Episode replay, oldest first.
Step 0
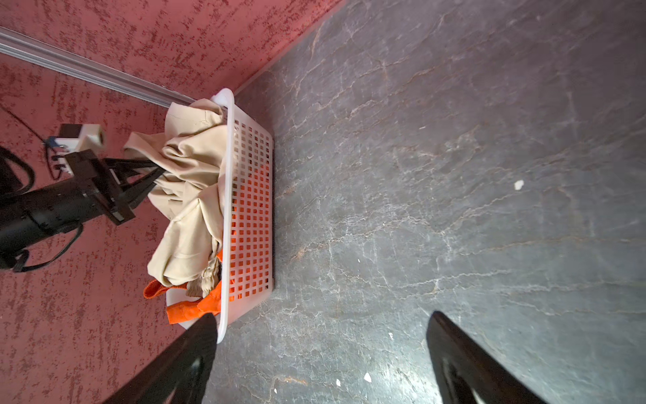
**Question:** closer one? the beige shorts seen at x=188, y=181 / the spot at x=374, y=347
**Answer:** The closer one is the spot at x=374, y=347.

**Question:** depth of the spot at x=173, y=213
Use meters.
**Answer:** Estimated at 0.403 metres.

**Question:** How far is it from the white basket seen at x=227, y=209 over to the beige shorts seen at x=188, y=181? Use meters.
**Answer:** About 0.109 metres.

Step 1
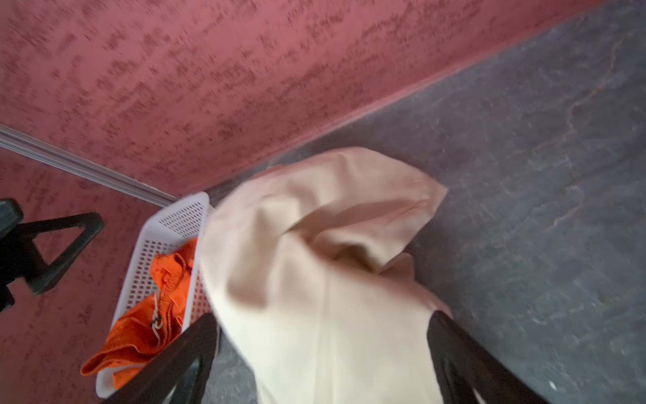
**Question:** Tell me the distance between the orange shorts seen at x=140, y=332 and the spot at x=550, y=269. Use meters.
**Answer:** roughly 0.697 metres

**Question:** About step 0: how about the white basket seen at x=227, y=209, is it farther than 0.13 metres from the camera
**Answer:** Yes.

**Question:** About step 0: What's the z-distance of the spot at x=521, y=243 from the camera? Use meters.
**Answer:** The depth is 0.181 metres.

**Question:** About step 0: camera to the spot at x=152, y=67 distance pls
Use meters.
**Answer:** Roughly 0.528 metres from the viewpoint.

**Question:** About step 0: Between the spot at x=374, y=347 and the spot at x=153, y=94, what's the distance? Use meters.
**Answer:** About 0.727 metres, straight-line.

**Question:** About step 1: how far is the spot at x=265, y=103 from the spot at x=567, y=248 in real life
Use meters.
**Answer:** I'd say 0.525 metres.

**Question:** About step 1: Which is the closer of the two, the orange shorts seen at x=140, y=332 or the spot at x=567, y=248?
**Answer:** The closer one is the spot at x=567, y=248.

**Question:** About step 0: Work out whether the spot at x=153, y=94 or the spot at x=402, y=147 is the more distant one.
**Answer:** It would be the spot at x=153, y=94.

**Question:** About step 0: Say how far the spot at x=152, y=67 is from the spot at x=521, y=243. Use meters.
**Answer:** 0.722 metres or so.

